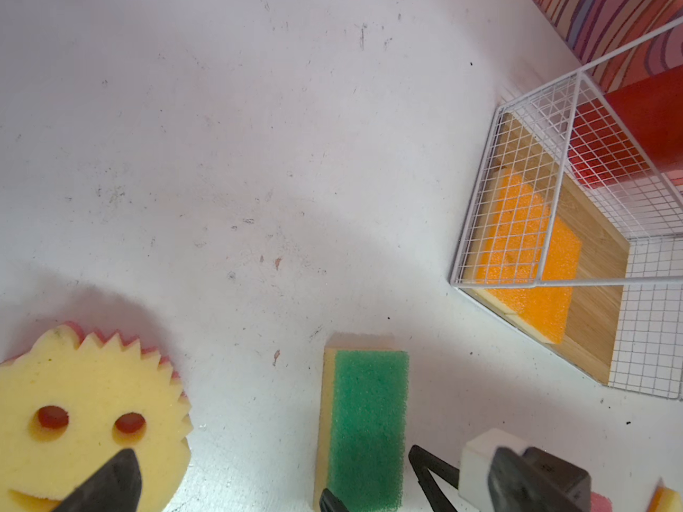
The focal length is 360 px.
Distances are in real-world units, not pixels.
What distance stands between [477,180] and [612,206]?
0.274m

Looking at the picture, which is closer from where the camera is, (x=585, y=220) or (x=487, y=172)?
(x=487, y=172)

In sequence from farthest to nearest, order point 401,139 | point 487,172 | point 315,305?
1. point 487,172
2. point 401,139
3. point 315,305

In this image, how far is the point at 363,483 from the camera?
263mm

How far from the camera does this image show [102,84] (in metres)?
0.205

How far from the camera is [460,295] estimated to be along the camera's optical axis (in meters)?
0.359

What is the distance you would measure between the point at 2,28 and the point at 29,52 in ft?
0.049

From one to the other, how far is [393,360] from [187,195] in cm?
19.2

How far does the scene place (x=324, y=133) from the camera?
286mm

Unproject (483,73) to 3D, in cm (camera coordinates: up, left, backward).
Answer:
(18.2, -14.9, -39.9)

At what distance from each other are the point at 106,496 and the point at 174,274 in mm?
159

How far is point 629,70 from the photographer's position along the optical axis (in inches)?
21.61

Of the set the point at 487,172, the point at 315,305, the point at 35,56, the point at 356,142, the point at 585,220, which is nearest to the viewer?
the point at 35,56

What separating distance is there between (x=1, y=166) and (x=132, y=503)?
0.188 m

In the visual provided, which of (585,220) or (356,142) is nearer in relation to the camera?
(356,142)

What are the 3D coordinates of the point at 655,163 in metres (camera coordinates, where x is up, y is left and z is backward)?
(0.096, -0.349, -0.429)

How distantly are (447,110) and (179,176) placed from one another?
26.6cm

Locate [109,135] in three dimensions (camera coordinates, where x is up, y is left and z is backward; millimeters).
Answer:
(68, 140, -205)

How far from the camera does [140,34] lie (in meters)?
0.218

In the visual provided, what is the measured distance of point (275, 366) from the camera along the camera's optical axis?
0.827ft

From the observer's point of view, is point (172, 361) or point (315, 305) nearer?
point (172, 361)

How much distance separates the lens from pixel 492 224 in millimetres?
351

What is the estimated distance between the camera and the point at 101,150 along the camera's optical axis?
7.97 inches
